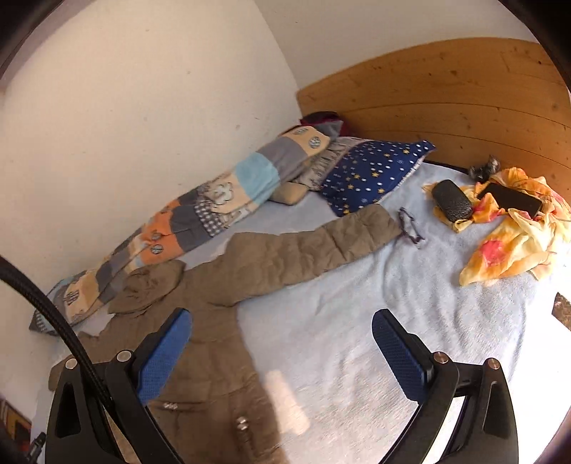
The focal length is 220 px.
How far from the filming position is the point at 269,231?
646 mm

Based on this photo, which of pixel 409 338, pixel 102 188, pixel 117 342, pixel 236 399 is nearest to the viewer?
pixel 409 338

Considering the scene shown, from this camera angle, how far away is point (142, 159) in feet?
3.179

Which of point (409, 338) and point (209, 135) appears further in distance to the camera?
point (209, 135)

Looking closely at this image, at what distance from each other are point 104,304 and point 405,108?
140.8 cm

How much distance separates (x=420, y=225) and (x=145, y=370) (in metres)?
0.472

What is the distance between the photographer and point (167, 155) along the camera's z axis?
101.6 cm

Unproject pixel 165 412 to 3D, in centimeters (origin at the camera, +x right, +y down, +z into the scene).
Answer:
(-17.1, 24.4, 21.8)

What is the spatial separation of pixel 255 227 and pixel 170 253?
0.344 m

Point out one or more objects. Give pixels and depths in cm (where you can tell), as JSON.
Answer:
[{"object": "dark case", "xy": [451, 205], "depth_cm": 32.6}, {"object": "phone", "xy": [514, 203]}, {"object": "patchwork quilt", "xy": [200, 221], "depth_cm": 75.7}, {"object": "starry pillow", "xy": [371, 171], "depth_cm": 51.8}, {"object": "yellow cloth", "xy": [507, 246]}]

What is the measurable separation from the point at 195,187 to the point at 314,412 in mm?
1202

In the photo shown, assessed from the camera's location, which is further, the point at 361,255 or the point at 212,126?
the point at 212,126

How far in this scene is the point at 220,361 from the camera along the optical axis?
27.2 cm

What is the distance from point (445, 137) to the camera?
1.492ft

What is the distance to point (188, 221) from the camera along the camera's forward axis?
0.755 metres

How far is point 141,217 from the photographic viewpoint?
1089 millimetres

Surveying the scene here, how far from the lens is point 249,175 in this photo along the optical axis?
72.2 cm

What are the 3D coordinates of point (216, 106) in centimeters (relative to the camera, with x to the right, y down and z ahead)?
(-36.2, -77.1, 99.7)
